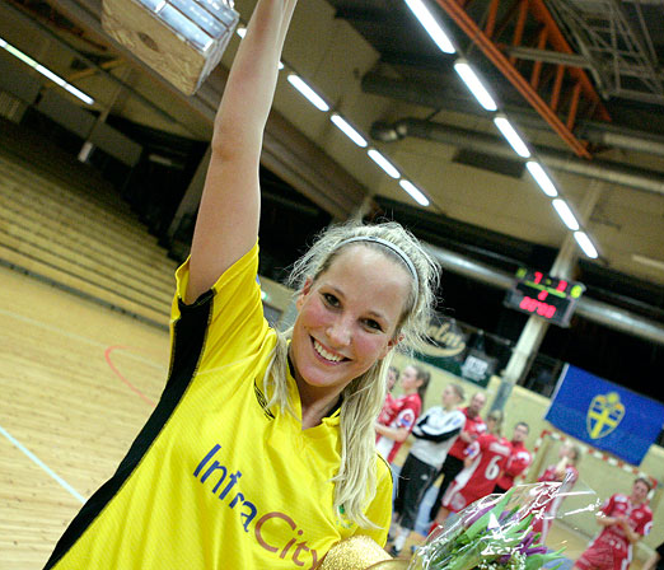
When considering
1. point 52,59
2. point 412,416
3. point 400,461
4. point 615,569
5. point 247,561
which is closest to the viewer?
point 247,561

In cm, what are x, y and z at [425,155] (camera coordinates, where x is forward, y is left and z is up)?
(1728, -230, 317)

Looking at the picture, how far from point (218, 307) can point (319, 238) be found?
59 centimetres

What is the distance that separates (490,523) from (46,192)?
58.6ft

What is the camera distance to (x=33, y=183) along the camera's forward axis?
676 inches

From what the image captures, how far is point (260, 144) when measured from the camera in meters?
1.30

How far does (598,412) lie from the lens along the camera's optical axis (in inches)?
506

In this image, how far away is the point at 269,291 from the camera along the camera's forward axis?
58.3 feet

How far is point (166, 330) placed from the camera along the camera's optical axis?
1686cm

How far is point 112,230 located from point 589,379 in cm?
1216

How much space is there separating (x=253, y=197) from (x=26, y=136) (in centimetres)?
2117

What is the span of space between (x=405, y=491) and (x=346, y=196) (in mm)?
11287

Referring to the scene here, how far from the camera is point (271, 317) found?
14268mm

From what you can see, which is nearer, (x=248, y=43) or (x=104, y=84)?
(x=248, y=43)

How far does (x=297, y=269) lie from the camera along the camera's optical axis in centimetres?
183

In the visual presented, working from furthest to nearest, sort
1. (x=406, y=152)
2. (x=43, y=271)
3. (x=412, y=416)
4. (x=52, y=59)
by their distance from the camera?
1. (x=52, y=59)
2. (x=406, y=152)
3. (x=43, y=271)
4. (x=412, y=416)

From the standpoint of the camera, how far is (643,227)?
1466 cm

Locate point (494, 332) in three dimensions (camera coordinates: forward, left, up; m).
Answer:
(18.54, -4.28, -1.26)

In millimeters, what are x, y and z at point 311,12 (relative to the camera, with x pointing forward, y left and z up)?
(13485, 404, 5233)

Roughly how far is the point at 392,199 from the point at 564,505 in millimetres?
16996

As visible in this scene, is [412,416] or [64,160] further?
[64,160]

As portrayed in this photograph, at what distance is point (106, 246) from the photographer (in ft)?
57.2
